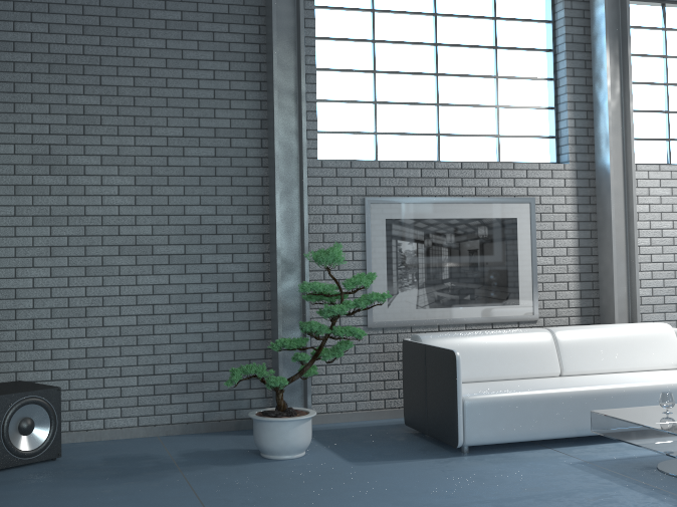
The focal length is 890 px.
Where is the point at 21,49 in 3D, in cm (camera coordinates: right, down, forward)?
(-222, -143, 612)

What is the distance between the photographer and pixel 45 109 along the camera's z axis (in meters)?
6.17

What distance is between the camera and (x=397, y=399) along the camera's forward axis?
6.99 meters

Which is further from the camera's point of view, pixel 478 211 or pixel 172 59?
pixel 478 211

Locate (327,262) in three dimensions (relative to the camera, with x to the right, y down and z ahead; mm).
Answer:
(-65, 54, 5433)

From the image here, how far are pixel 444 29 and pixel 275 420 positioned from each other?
12.0 ft

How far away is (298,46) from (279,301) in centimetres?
188

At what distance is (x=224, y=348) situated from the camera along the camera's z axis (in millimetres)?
6561

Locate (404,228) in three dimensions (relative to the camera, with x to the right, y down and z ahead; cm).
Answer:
(51, -20, 701)

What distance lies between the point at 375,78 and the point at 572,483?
3.58 meters

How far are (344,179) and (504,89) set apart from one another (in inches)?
67.8

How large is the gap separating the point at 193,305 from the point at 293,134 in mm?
1459

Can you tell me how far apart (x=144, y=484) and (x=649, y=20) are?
19.5ft

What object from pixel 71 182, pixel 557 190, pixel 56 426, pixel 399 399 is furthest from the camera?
pixel 557 190

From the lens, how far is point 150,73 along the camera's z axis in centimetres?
640

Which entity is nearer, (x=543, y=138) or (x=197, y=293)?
(x=197, y=293)

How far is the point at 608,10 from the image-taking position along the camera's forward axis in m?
7.39

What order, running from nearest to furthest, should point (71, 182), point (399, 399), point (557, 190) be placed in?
point (71, 182) → point (399, 399) → point (557, 190)

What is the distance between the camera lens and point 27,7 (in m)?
6.13

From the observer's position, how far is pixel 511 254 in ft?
24.0

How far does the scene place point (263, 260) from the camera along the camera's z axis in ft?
21.9

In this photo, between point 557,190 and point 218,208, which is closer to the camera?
point 218,208

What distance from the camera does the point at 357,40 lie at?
7.11 m
